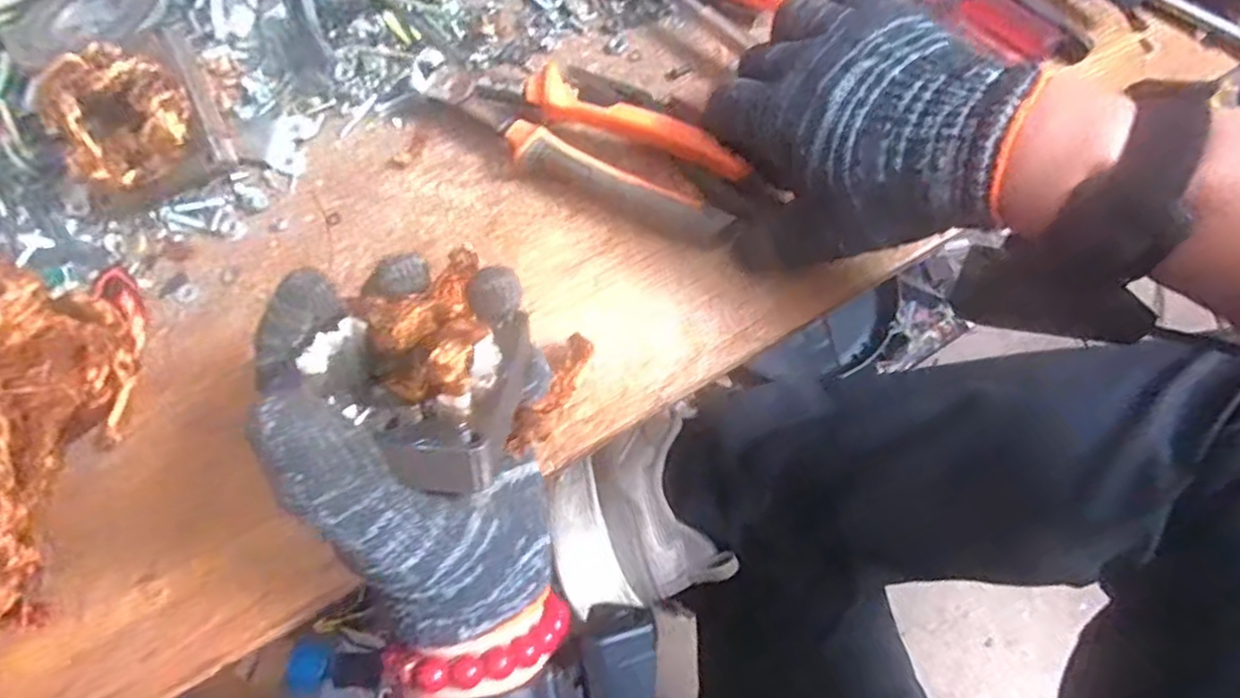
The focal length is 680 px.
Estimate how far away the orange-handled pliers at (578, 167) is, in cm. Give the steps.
Edges: (413, 70), (736, 220)
Physical size across the view ~ 19.1 cm
Apparent size = sqrt((736 - 413)**2 + (220 - 70)**2) = 356 px
Distance = focal length * physical size / apparent size = 680 * 19.1 / 356 = 36.5 cm
